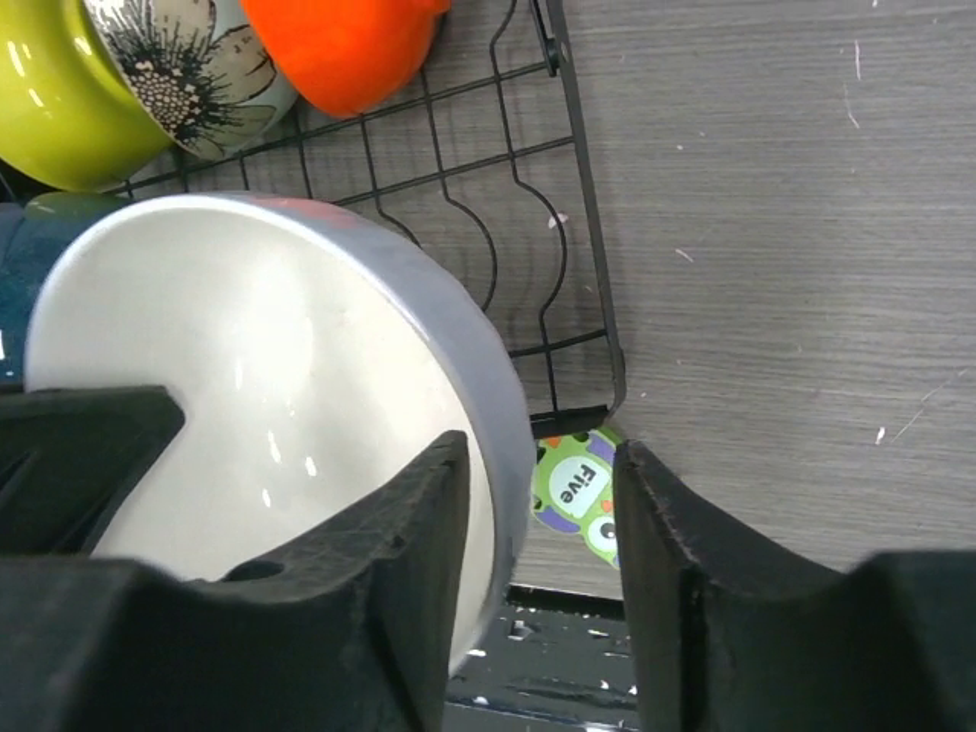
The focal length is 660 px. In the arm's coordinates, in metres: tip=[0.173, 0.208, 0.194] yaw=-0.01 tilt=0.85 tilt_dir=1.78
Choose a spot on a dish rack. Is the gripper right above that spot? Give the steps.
Dish rack: pixel (459, 166)
Spot straight below the gripper: (540, 454)
Error right in the image ≈ -0.087 m
Error up in the image ≈ 0.112 m
Image right, in the arm's axes = (cos(yaw), sin(yaw)) = (cos(-0.01), sin(-0.01)) = (1.000, -0.010)
Image up, in the arm's axes = (-sin(yaw), cos(yaw)) = (0.010, 1.000)
Move = error right * image right + error up * image up = -0.087 * (1.000, -0.010) + 0.112 * (0.010, 1.000) = (-0.086, 0.113) m
Target = tip + move = (0.173, 0.208) + (-0.086, 0.113) = (0.087, 0.321) m
Distance to move = sqrt((-0.086)^2 + 0.113^2) = 0.142 m
Lined up (within 0.02 m)? 0.142 >= 0.02, so no
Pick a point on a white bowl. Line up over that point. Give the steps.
White bowl: pixel (244, 298)
Spot straight below the gripper: (540, 454)
Error right in the image ≈ -0.071 m
Error up in the image ≈ 0.036 m
Image right, in the arm's axes = (cos(yaw), sin(yaw)) = (cos(-0.01), sin(-0.01)) = (1.000, -0.010)
Image up, in the arm's axes = (-sin(yaw), cos(yaw)) = (0.010, 1.000)
Move = error right * image right + error up * image up = -0.071 * (1.000, -0.010) + 0.036 * (0.010, 1.000) = (-0.071, 0.037) m
Target = tip + move = (0.173, 0.208) + (-0.071, 0.037) = (0.102, 0.245) m
Distance to move = sqrt((-0.071)^2 + 0.037^2) = 0.080 m
Lined up already (within 0.02 m)? 0.080 >= 0.02, so no
